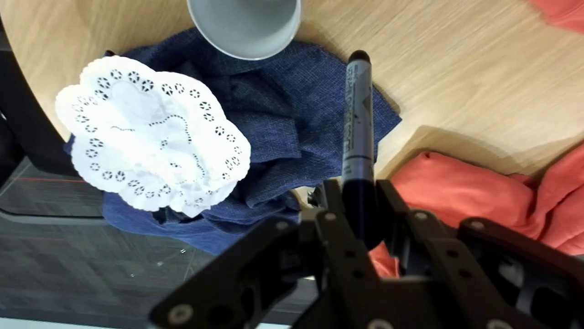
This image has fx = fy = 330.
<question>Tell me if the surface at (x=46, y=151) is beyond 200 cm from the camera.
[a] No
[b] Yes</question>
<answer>a</answer>
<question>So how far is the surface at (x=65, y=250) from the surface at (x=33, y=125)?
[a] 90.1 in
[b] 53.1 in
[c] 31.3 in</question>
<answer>a</answer>
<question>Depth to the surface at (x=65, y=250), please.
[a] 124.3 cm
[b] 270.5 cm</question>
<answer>b</answer>
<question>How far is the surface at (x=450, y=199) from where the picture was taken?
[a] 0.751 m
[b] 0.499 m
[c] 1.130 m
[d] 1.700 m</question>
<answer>b</answer>
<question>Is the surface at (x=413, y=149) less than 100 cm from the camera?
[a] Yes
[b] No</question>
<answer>a</answer>
